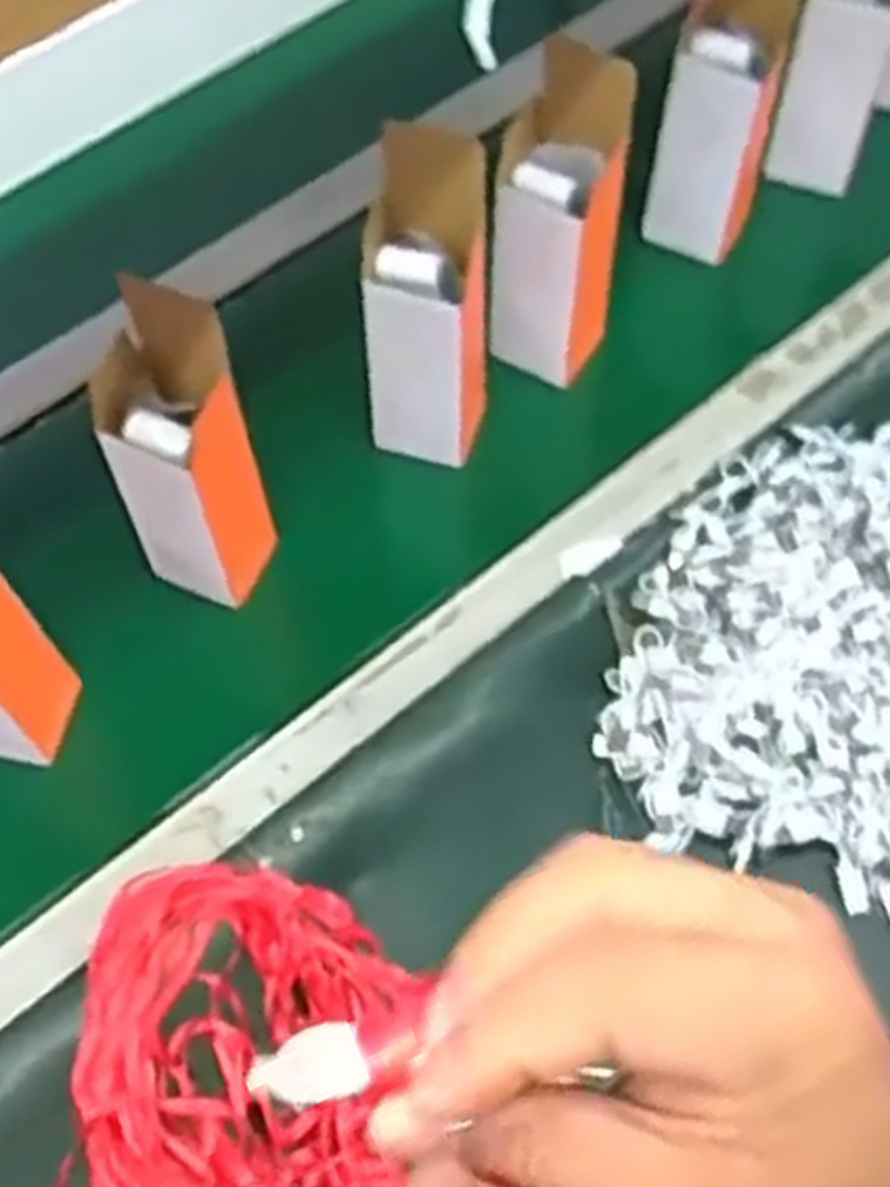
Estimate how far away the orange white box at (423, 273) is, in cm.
85.0
